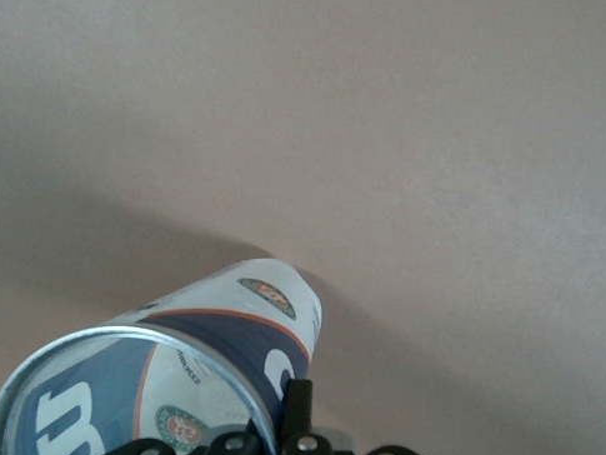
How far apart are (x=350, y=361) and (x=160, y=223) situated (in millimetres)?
164

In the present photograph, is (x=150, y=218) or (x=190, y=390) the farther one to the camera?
(x=150, y=218)

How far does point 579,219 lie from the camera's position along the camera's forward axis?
0.33m

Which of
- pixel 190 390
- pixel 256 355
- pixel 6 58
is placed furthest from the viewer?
pixel 6 58

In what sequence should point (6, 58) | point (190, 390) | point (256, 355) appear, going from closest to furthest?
point (256, 355)
point (190, 390)
point (6, 58)

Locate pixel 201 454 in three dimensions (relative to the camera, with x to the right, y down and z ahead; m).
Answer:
(-0.026, 0.059, 0.124)

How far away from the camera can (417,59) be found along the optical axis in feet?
1.05

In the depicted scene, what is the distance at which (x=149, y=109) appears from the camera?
0.32m

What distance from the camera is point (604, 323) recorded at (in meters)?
0.34

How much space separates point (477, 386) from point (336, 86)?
23.5cm

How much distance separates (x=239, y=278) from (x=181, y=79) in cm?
17.0

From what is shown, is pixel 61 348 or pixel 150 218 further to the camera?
pixel 150 218

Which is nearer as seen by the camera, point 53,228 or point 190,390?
point 190,390

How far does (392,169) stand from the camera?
32.8 cm

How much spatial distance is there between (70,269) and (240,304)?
21.5 centimetres

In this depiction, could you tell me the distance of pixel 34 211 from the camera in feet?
1.08

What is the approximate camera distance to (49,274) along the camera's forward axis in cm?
33.5

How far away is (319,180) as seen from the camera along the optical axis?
12.95 inches

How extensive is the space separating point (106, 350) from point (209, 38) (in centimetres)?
21.8

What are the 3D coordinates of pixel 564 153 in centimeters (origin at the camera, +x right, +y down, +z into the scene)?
(17.9, -5.1, 32.7)

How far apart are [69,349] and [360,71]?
24.6 cm

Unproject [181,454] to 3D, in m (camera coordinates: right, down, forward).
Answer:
(-0.045, 0.084, 0.177)

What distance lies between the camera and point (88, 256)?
1.094 ft
